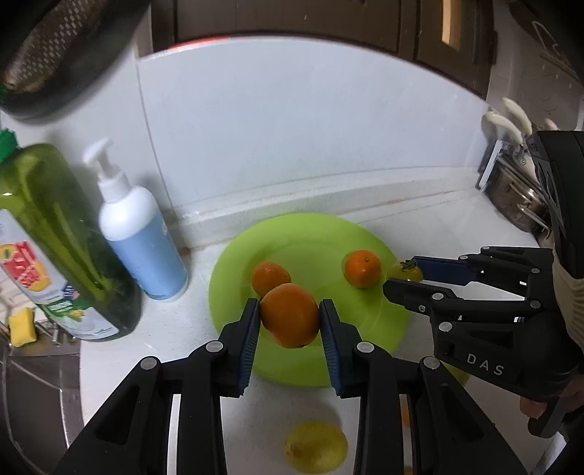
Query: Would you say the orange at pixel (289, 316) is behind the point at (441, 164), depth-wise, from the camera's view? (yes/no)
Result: No
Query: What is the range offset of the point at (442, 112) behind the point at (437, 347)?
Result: 19.7 cm
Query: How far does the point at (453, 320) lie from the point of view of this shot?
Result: 8.8 cm
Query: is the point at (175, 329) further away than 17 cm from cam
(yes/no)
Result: Yes
